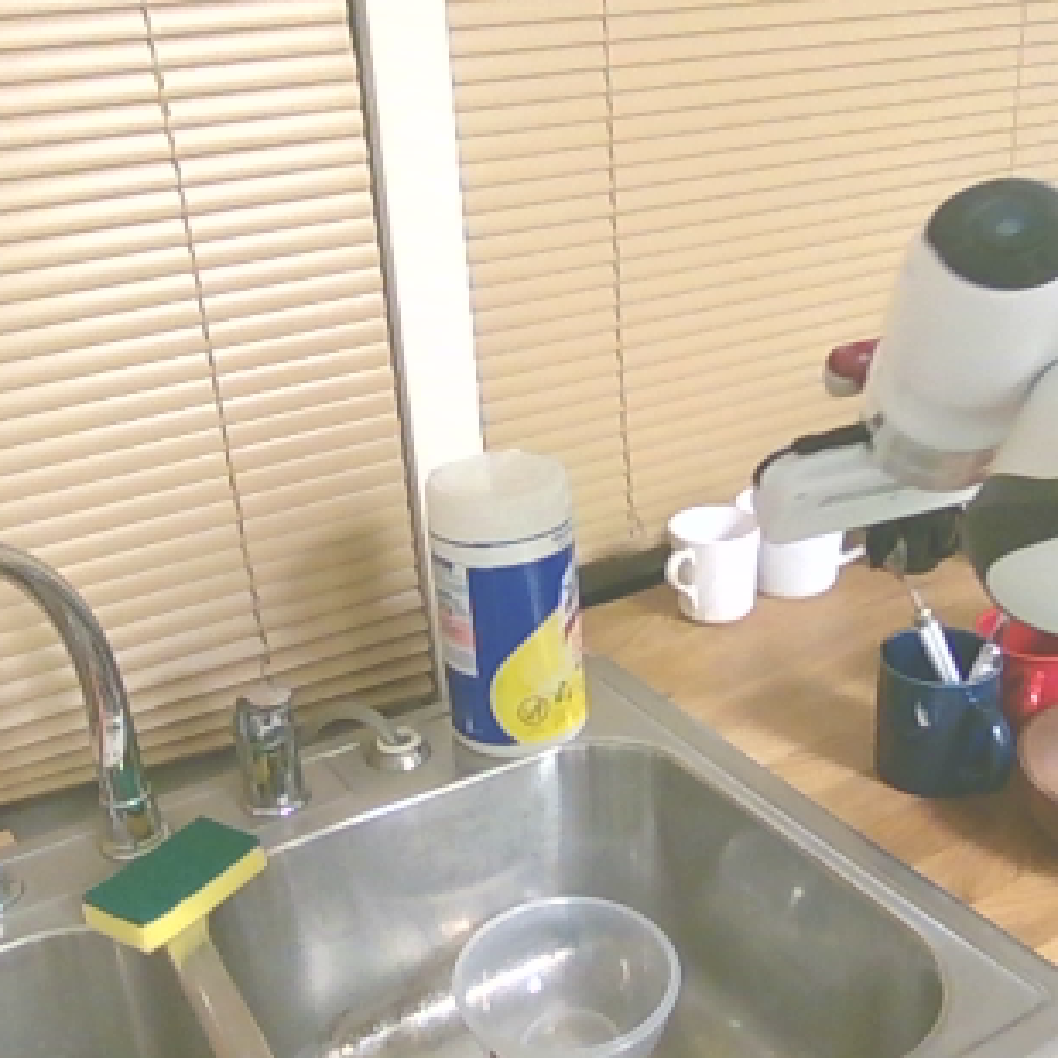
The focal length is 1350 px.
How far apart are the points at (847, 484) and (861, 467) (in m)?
0.012
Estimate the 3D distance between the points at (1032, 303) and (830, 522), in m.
0.227
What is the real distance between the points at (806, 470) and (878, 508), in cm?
6.6
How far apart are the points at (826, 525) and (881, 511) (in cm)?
3.4
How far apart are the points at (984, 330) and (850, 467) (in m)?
0.156
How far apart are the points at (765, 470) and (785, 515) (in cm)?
3.6
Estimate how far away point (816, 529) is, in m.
0.805
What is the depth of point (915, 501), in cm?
80.1
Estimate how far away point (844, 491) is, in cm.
76.8
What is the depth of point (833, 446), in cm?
74.8
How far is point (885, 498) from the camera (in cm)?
78.9
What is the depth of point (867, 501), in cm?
78.8
